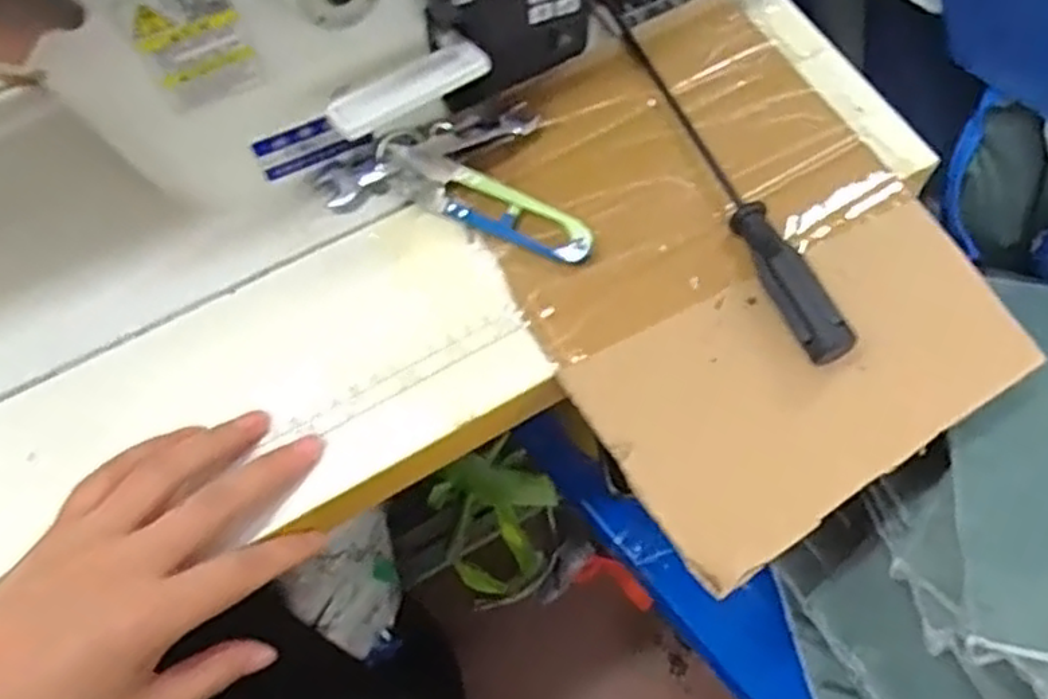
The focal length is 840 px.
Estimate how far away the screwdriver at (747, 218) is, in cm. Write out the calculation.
Opposite edges: (603, 3), (840, 357)
Actual span across the line of sight ~ 22.4 cm
Apparent span = sqrt((840 - 603)**2 + (357 - 3)**2) = 426 px
Distance from the camera = focal length * actual span / apparent span = 840 * 22.4 / 426 = 44.2 cm
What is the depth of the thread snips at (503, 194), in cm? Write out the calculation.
Opposite edges: (385, 157), (591, 254)
Actual span across the line of sight ~ 11.8 cm
Apparent span = sqrt((591 - 385)**2 + (254 - 157)**2) = 228 px
Distance from the camera = focal length * actual span / apparent span = 840 * 11.8 / 228 = 43.5 cm
